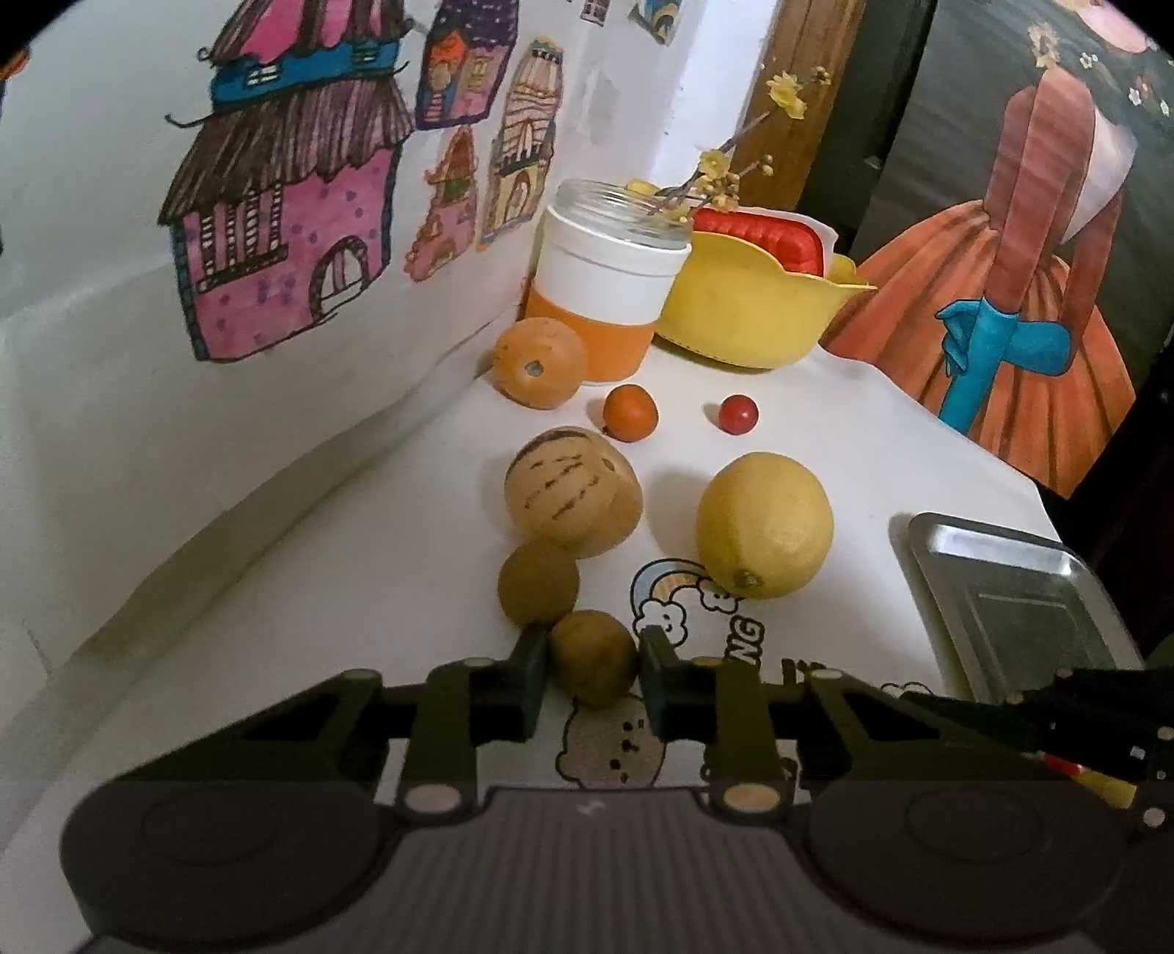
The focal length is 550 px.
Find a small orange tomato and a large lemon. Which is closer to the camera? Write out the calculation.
Small orange tomato: at (630, 412), depth ≈ 26.9 cm
Large lemon: at (763, 525), depth ≈ 18.6 cm
Compare the depths: 18.6 < 26.9
Closer: large lemon
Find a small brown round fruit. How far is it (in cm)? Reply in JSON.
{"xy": [593, 657], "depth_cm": 14.4}
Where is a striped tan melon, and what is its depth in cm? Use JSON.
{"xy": [573, 489], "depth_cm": 17.6}
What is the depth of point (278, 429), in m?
0.14
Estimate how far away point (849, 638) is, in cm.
21.4
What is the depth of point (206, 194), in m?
0.08
